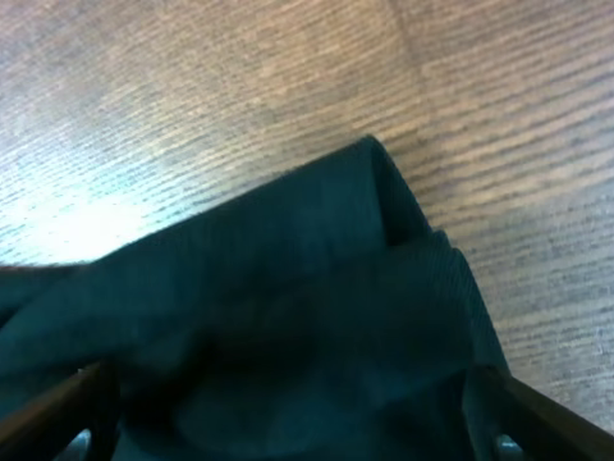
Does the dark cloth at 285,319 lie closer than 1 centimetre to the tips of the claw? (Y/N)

N.

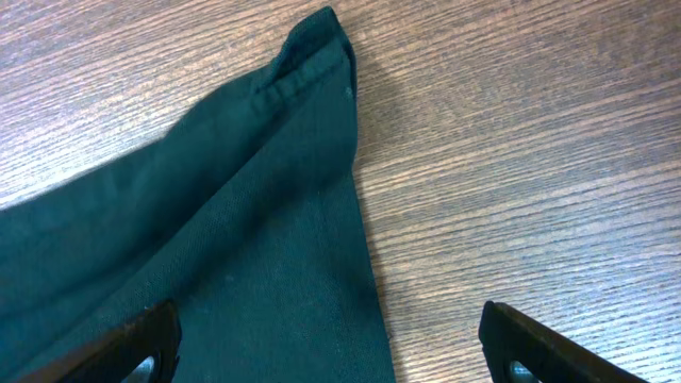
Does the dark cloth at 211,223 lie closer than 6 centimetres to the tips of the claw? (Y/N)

N.

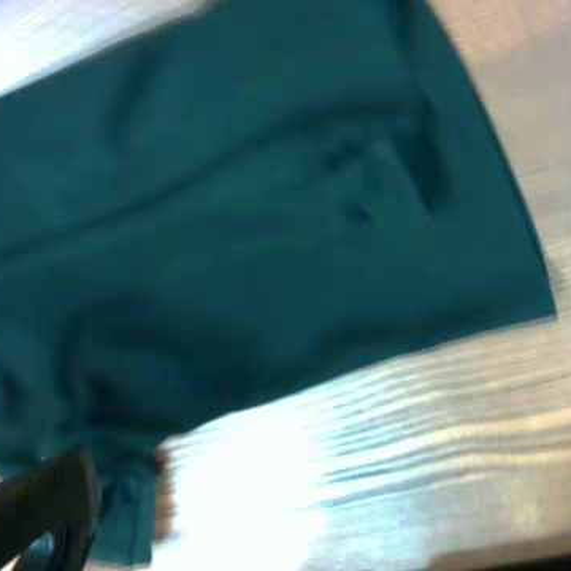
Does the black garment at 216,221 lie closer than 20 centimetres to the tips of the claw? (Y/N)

N.

